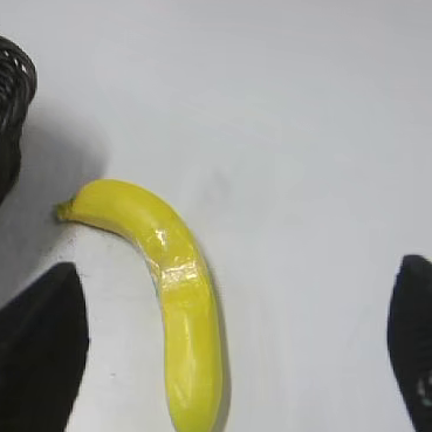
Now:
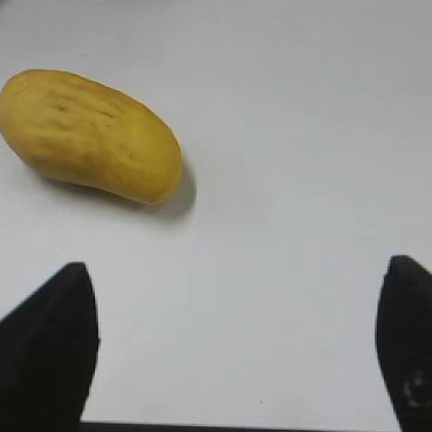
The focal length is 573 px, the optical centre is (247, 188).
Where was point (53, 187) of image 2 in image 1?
out of view
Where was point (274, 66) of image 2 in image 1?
[338, 385]
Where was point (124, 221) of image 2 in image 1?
out of view
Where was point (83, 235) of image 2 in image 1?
out of view
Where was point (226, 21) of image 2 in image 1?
[282, 314]
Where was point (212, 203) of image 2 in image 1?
out of view
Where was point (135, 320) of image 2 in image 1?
out of view
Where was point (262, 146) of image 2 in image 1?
out of view
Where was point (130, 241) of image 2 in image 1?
out of view
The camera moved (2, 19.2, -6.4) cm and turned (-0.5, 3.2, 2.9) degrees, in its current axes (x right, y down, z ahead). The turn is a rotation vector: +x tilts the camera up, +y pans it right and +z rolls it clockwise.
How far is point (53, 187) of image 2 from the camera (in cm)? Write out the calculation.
Match in image 1: out of view, so can't triangulate
Depth: about 34.6 cm
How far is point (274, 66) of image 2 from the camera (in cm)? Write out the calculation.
Match in image 1: (338, 385)
Lens distortion: small
Without the rotation = (338, 385) rotated by (0.5, -3.2, -2.9) degrees = (315, 374)
Parallax in y = 374 - 66 = 308 px
Pixels from centre = 374 - 188 = 186 px
Depth = (focal length * move down - pixels from centre * move ahead) / parallax = (573 * 19.2 - 186 * (-6.4)) / 308 = (11001.6 - (-1190.4)) / 308 = 12192 / 308 = 39.6 cm
